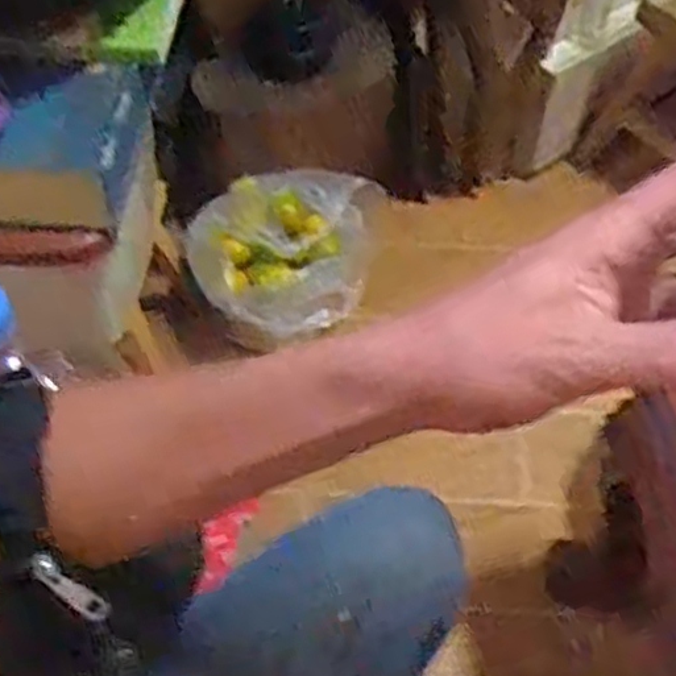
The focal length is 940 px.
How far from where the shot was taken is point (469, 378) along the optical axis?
340 mm

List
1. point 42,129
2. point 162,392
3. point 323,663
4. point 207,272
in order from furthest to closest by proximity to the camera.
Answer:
1. point 207,272
2. point 42,129
3. point 323,663
4. point 162,392

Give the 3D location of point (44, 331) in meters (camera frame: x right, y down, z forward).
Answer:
(-0.332, -0.006, 1.055)

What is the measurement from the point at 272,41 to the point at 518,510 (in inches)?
26.27

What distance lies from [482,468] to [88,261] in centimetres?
57.3

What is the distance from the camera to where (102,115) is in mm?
977

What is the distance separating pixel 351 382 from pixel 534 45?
1.18 metres

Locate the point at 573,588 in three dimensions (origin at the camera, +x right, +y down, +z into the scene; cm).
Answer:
(29.0, 30.8, 114.0)

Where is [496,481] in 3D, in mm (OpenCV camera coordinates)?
(208, 191, 1239)

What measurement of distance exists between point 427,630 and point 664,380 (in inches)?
15.65

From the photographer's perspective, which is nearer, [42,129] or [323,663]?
[323,663]

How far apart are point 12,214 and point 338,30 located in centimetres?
53.0

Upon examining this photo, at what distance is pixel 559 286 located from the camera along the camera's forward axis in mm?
331

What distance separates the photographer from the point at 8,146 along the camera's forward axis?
3.090 ft

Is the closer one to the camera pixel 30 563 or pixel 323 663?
pixel 30 563

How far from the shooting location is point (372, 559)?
0.65 metres

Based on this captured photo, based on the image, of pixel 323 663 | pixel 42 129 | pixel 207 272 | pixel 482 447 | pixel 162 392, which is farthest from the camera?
pixel 207 272

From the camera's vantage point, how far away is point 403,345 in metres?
0.36

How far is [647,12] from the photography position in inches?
55.57

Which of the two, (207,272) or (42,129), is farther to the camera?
(207,272)

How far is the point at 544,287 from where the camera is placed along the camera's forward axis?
334 mm

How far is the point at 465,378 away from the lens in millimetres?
340
